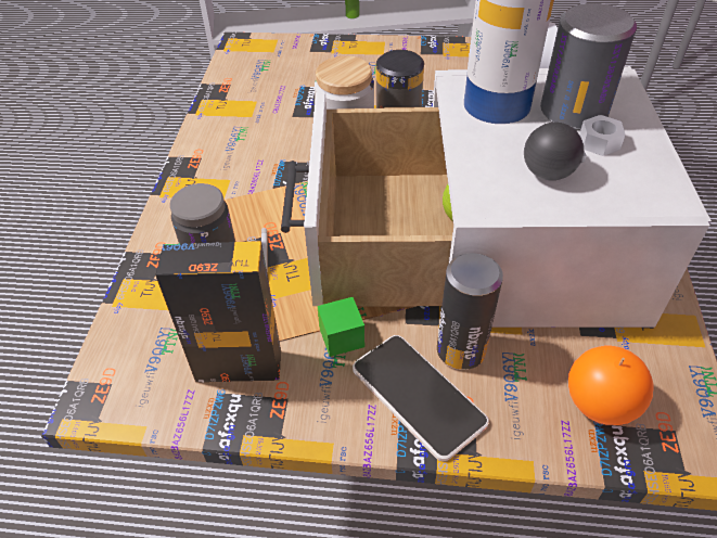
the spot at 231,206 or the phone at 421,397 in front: phone at 421,397
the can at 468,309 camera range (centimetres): 62.5
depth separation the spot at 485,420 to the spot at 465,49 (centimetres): 48.3
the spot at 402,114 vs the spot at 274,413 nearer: spot at 274,413
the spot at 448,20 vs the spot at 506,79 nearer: spot at 506,79
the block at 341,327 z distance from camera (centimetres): 69.3
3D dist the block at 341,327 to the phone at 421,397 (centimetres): 11.0
